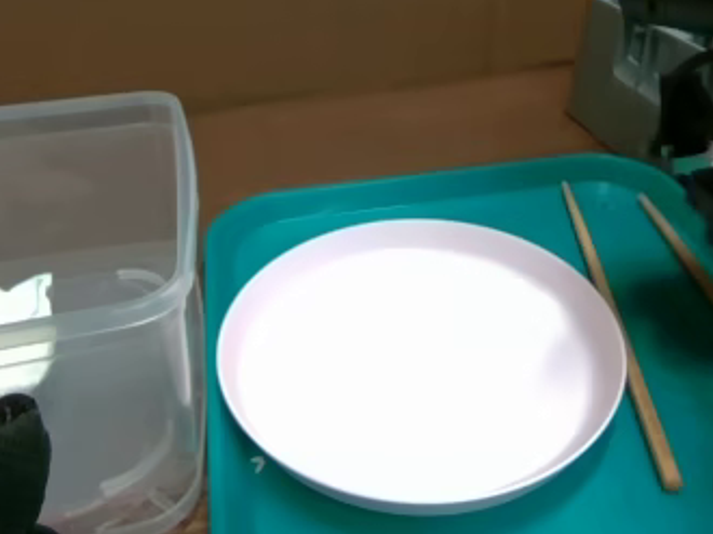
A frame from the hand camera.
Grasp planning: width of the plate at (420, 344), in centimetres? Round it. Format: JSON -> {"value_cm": 18}
